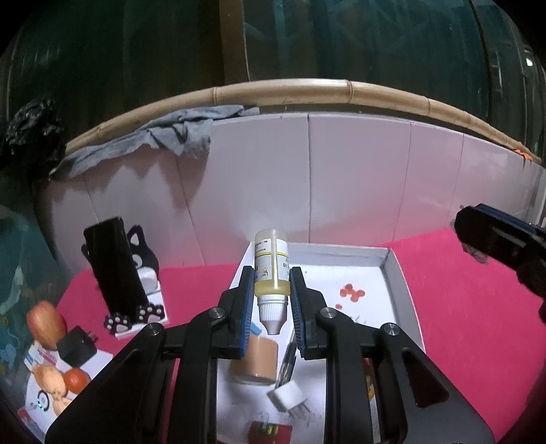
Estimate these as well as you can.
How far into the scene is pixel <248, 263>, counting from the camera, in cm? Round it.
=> Pixel <248, 263> sits about 34 cm away.
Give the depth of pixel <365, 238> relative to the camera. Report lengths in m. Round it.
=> It's roughly 0.39 m from the lens.
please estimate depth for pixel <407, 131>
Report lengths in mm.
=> Maybe 286 mm.
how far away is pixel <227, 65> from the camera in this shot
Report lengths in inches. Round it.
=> It's 12 in away.
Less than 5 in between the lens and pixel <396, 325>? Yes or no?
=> yes
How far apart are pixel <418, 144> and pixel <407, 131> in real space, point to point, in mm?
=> Just about 39 mm.
